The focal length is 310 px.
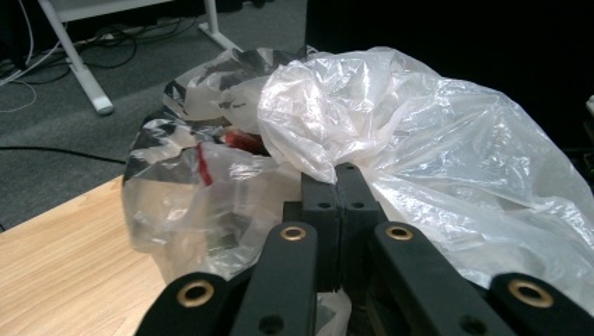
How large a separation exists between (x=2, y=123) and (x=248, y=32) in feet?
4.19

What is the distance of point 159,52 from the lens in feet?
5.36

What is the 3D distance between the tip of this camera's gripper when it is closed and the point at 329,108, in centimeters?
3.2

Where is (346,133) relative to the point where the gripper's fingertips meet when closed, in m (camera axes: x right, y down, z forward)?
(0.010, -0.021, 0.009)

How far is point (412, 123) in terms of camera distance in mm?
146

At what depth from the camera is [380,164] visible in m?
0.13

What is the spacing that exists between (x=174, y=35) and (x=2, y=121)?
920mm

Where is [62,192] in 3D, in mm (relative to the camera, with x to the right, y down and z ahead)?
(-820, 84, 1053)

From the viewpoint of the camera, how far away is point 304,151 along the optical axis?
10.4 cm

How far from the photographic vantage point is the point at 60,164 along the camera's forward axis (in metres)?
1.12

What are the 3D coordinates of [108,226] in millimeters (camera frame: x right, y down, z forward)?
(-225, 69, 360)

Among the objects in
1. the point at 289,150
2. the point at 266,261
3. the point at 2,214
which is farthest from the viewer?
the point at 2,214

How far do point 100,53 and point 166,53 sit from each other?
1.071 ft

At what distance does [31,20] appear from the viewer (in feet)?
4.44

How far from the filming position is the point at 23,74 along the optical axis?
1406mm

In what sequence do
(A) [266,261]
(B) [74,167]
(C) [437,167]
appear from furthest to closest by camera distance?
(B) [74,167] → (C) [437,167] → (A) [266,261]

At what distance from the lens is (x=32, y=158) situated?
3.707 ft

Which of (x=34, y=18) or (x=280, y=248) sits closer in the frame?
(x=280, y=248)

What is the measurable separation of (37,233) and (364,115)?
404 millimetres

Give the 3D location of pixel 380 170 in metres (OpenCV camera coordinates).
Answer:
(0.036, 0.001, 0.131)

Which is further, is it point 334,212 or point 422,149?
point 422,149

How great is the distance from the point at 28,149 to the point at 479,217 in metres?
1.51

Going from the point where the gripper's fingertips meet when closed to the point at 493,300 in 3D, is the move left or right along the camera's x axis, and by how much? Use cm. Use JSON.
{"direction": "right", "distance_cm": 2.7}

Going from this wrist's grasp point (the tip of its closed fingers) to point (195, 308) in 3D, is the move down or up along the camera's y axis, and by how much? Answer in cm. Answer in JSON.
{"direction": "down", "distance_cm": 1.8}

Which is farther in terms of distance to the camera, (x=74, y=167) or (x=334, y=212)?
(x=74, y=167)

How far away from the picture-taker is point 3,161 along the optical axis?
1.11 meters

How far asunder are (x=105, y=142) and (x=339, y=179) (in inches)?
53.62
